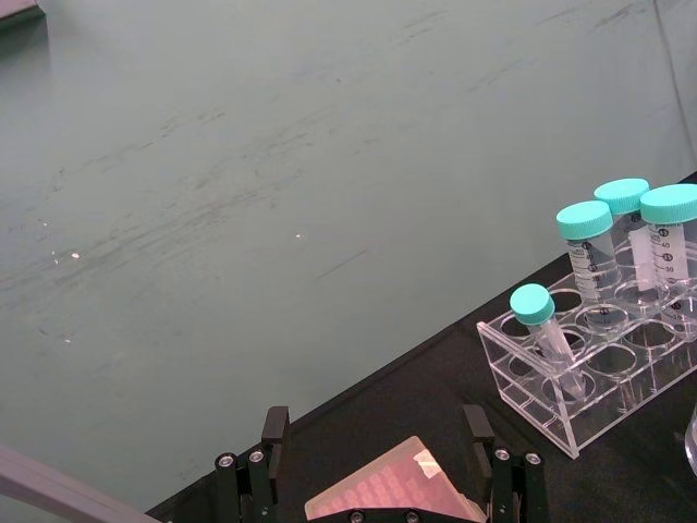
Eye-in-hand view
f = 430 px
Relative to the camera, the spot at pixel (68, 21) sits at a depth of 57 centimeters.
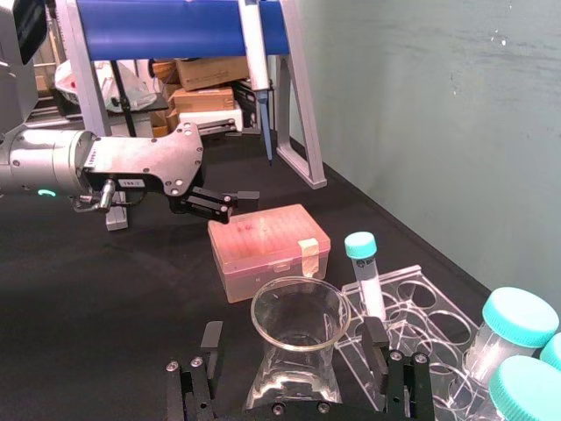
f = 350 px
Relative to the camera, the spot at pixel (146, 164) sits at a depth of 29 centimeters.
